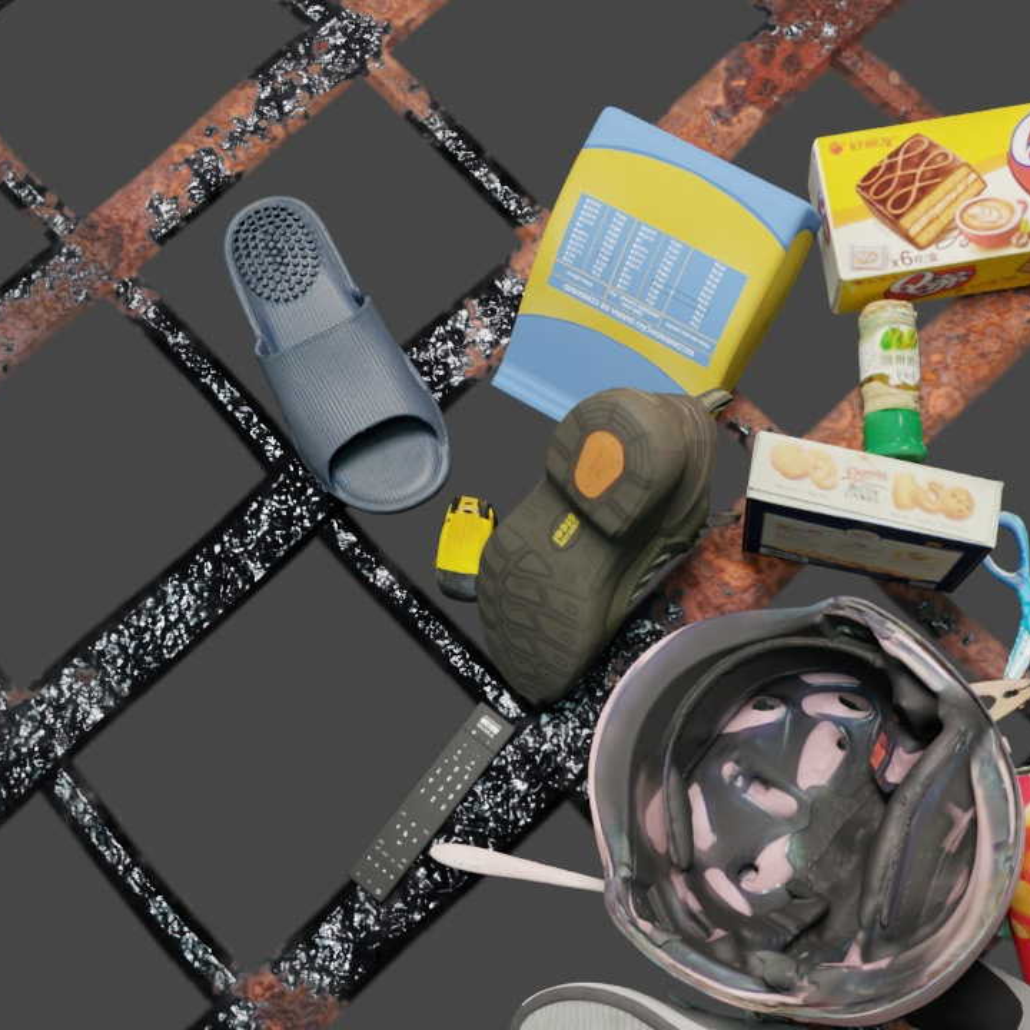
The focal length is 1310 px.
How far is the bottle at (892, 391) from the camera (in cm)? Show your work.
Edges: (886, 299), (896, 459)
True span across the view: about 10.7 cm
Span in the image = sqrt((896 - 886)^2 + (459 - 299)^2) = 160 px
Distance = focal length * true span / span in the image = 1310 * 10.7 / 160 = 87.6 cm
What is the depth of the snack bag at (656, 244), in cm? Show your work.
Edges: (690, 142), (550, 419)
True span across the view: about 21.0 cm
Span in the image = sqrt((690 - 550)^2 + (419 - 142)^2) = 310 px
Distance = focal length * true span / span in the image = 1310 * 21.0 / 310 = 88.7 cm
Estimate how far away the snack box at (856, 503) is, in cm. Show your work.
Edges: (747, 488), (997, 539)
True span across the view: about 15.7 cm
Span in the image = sqrt((997 - 747)^2 + (539 - 488)^2) = 255 px
Distance = focal length * true span / span in the image = 1310 * 15.7 / 255 = 80.7 cm
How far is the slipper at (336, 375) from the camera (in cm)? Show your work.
Edges: (233, 216), (417, 506)
True span across the view: about 23.5 cm
Span in the image = sqrt((417 - 233)^2 + (506 - 216)^2) = 343 px
Distance = focal length * true span / span in the image = 1310 * 23.5 / 343 = 89.8 cm
